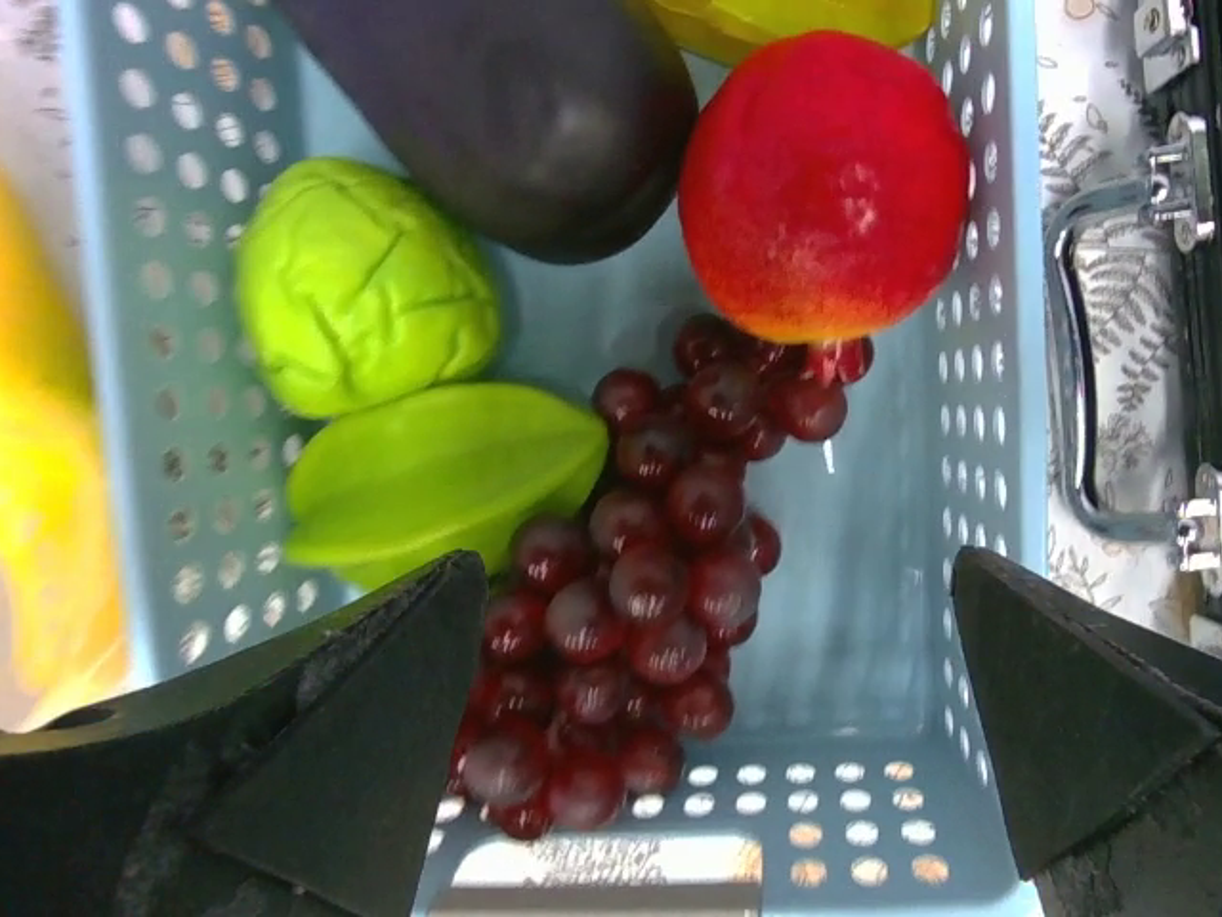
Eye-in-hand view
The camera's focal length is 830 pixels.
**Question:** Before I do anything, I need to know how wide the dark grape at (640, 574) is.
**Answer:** 1.9 centimeters

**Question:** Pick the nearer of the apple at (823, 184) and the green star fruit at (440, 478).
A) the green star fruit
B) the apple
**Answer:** B)

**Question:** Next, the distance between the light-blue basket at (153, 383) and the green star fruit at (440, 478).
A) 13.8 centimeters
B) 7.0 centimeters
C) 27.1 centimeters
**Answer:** B)

